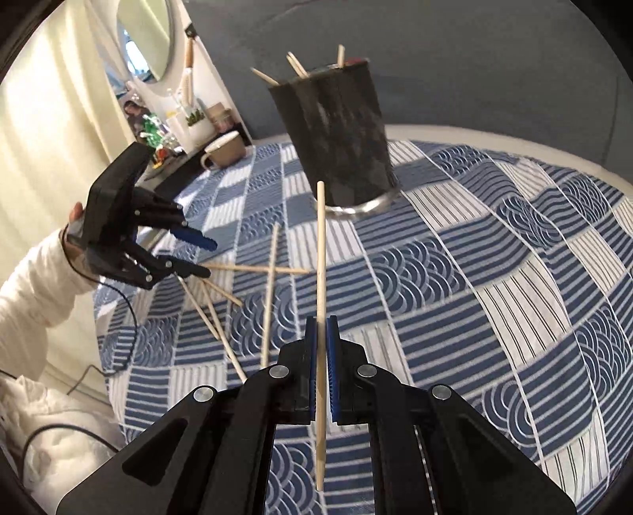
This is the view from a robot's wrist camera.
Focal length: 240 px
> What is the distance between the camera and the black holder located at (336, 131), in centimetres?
19.8
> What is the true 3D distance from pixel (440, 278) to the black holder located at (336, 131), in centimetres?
15.8
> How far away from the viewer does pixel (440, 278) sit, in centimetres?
18.2
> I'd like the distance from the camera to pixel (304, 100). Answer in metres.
0.176
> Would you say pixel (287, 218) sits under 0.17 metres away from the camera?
no
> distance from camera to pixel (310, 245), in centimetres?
25.8
